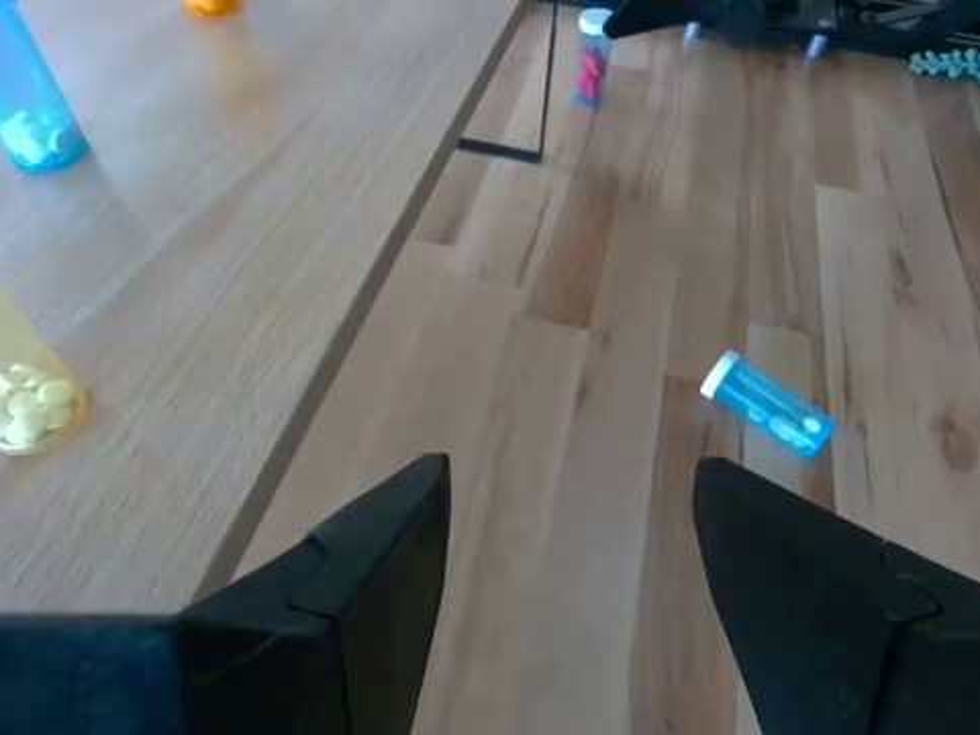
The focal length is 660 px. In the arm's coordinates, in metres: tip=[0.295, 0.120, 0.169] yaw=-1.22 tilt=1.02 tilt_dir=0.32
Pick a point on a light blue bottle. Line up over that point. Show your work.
Light blue bottle: pixel (740, 388)
Going straight down, the gripper lands at: (536, 718)
Gap right in the image ≈ 0.104 m
Gap up in the image ≈ 0.146 m
Image right, in the arm's axes = (cos(yaw), sin(yaw)) = (cos(-1.22), sin(-1.22)) = (0.344, -0.939)
Image up, in the arm's axes = (-sin(yaw), cos(yaw)) = (0.939, 0.344)
Move = gap right · image right + gap up · image up = 0.104 · (0.344, -0.939) + 0.146 · (0.939, 0.344) = (0.173, -0.047) m
Goal = tip + move = (0.295, 0.120) + (0.173, -0.047) = (0.468, 0.073) m
Length of the move = √(0.173² + (-0.047)²) = 0.179 m
Lined up already (within 0.02 m)? 0.179 ≥ 0.02, so no
